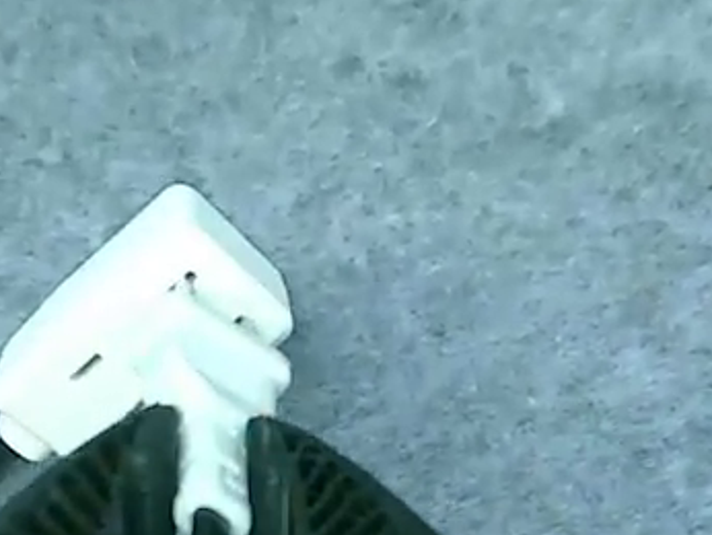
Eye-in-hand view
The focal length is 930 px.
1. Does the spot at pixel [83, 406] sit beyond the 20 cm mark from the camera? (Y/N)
N
